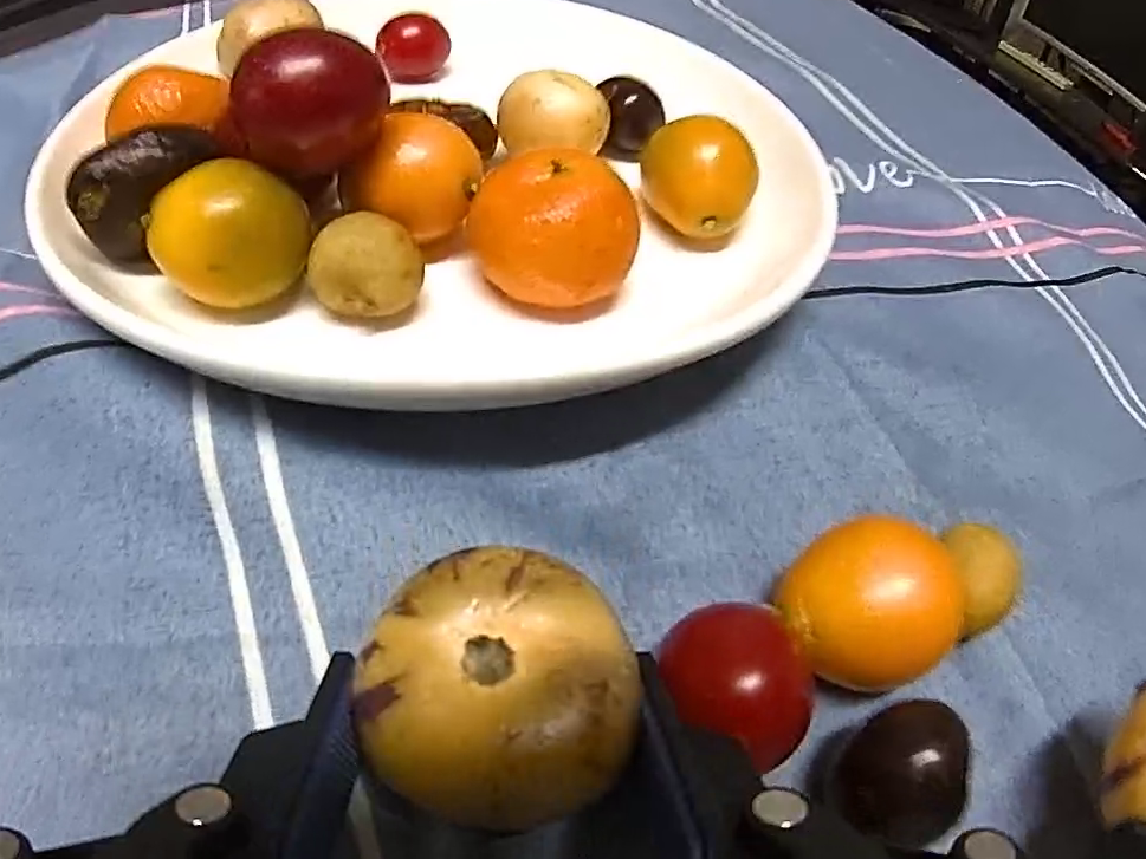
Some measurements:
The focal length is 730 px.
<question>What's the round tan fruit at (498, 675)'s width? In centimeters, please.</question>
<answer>4.2 centimetres</answer>
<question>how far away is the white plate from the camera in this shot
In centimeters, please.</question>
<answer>13.3 centimetres</answer>
